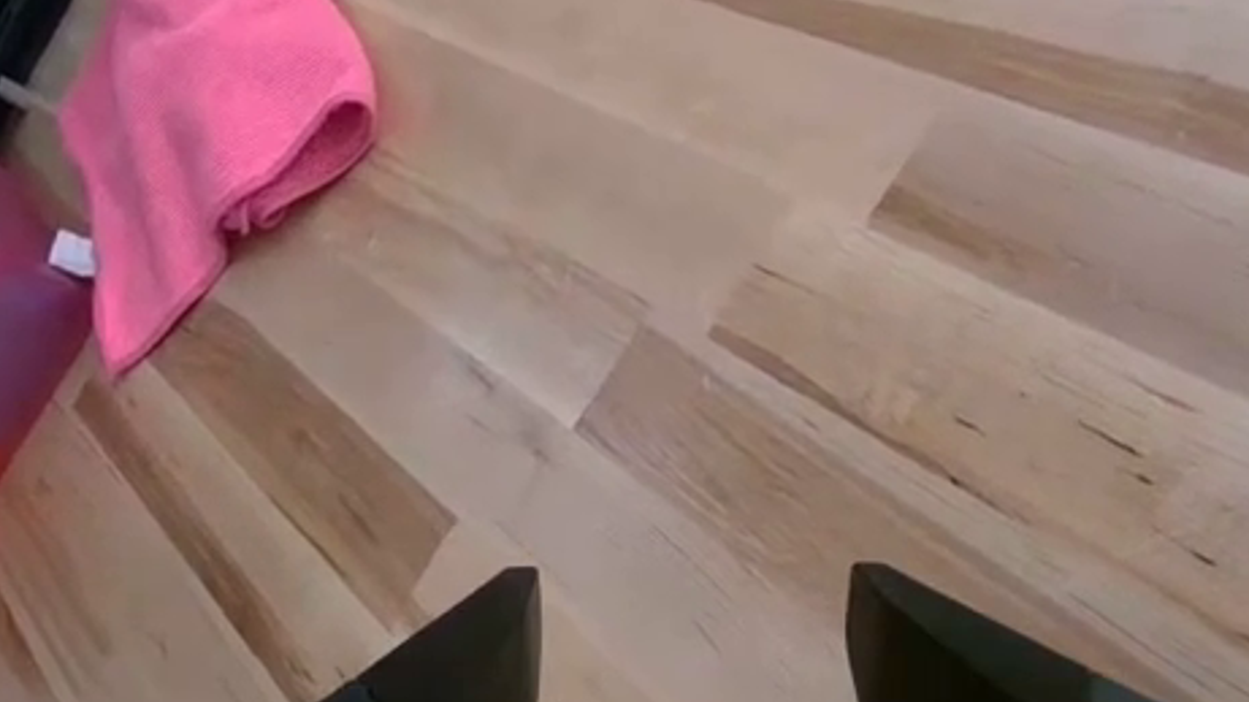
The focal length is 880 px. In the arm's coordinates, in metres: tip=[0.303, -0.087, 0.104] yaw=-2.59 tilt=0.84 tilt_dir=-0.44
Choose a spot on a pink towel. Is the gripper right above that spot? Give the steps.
Pink towel: at (220, 96)
Going straight down, the gripper lands at: (924, 664)
Offset right in the image ≈ -0.241 m
Offset up in the image ≈ 0.230 m
Image right, in the arm's axes = (cos(yaw), sin(yaw)) = (cos(-2.59), sin(-2.59)) = (-0.852, -0.524)
Image up, in the arm's axes = (-sin(yaw), cos(yaw)) = (0.524, -0.852)
Move = offset right × image right + offset up × image up = -0.241 × (-0.852, -0.524) + 0.230 × (0.524, -0.852) = (0.326, -0.070) m
Target = tip + move = (0.303, -0.087) + (0.326, -0.070) = (0.629, -0.157) m
Distance to move = √(0.326² + (-0.070)²) = 0.333 m
Lined up (within 0.02 m)? 0.333 ≥ 0.02, so no
